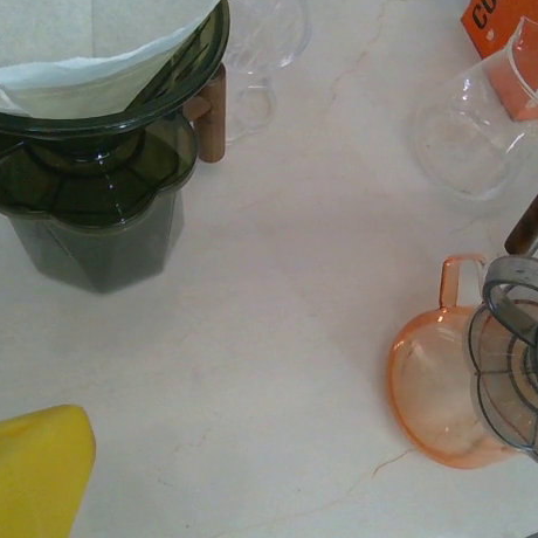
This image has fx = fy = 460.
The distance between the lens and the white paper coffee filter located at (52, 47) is 16.5 centimetres.
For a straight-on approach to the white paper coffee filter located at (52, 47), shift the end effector 9.7 centimetres left and 6.9 centimetres up.
